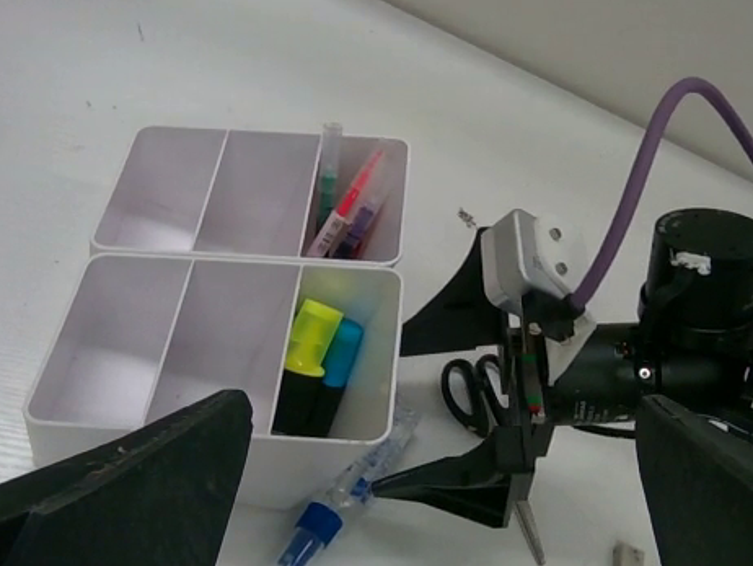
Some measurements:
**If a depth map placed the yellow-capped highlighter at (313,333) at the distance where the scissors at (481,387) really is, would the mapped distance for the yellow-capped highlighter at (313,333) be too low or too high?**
Too high.

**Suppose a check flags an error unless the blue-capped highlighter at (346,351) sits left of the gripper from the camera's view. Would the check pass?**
Yes.

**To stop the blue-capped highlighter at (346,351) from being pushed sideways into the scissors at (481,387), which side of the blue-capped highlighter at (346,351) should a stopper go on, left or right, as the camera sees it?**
Right.

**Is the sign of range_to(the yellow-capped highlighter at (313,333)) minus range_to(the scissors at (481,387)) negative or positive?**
Negative.

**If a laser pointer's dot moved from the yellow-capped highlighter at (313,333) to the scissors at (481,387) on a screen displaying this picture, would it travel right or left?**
Right.

